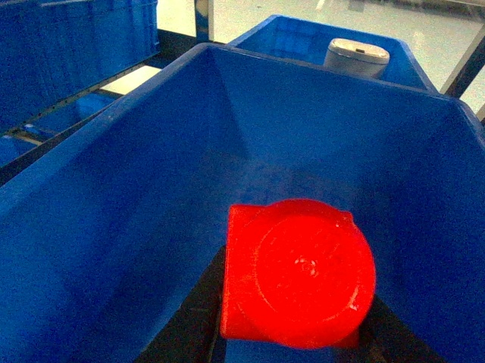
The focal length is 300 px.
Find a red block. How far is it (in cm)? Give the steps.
Position in the image: (300, 276)
Opposite edges: (225, 267), (375, 279)
Apparent size = √((375 − 225)² + (279 − 267)²) = 150 px
Physical size ≈ 3.1 cm
Depth = focal length × physical size / apparent size = 300 × 3.1 / 150 = 6.2 cm
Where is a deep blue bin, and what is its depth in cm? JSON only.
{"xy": [61, 47], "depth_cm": 55.9}
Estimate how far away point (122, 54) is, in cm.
74.4
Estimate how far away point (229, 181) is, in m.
0.47
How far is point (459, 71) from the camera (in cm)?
72.0
